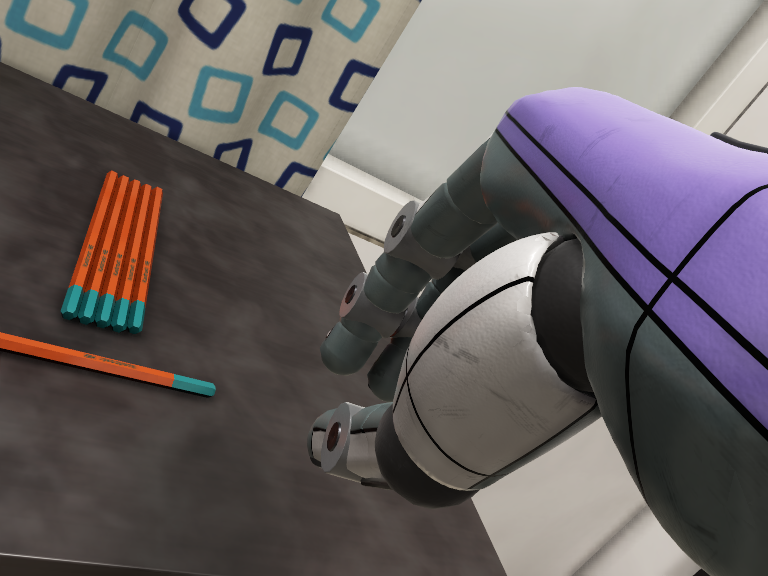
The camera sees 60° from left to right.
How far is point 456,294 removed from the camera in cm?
10.0

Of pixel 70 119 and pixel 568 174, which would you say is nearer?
pixel 568 174

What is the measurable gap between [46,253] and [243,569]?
0.688 feet

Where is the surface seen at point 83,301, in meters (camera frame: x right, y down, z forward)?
(-0.157, 0.007, 0.346)

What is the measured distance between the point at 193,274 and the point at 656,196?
39.3cm

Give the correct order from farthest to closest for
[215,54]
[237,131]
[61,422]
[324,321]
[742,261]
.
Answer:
[237,131] → [215,54] → [324,321] → [61,422] → [742,261]

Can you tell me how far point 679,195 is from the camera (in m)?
0.075

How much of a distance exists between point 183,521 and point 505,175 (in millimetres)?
225

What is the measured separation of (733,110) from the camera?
0.846m

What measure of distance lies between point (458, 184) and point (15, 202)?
0.336 metres

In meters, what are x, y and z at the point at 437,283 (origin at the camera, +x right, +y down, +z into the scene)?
(0.015, -0.001, 0.189)

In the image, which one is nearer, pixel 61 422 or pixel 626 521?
pixel 61 422

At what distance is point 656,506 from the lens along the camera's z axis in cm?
7.3

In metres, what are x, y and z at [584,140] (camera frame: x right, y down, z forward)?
(0.030, -0.022, 0.100)

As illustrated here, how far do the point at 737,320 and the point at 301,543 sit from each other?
277 mm

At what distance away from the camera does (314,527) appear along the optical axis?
12.48 inches

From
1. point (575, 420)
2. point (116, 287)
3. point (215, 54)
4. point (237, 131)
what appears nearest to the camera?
point (575, 420)

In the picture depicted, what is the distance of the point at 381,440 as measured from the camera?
0.124 metres

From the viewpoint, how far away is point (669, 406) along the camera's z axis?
6.5 centimetres

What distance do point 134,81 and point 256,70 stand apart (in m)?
0.111

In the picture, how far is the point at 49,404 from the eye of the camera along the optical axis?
0.287m

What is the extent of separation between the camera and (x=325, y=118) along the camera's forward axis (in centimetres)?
67.2

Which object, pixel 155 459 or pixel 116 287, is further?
pixel 116 287
